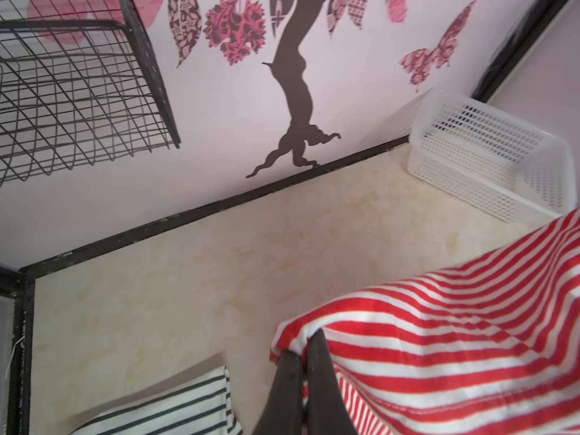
Would you say the spot at pixel (294,389) sits under 30 mm away from the camera?
Answer: No
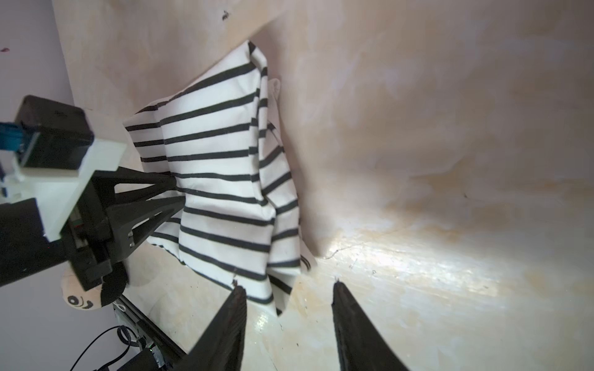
Would you say the spot at pixel (161,74) sits under 400 mm away from the camera?
Answer: Yes
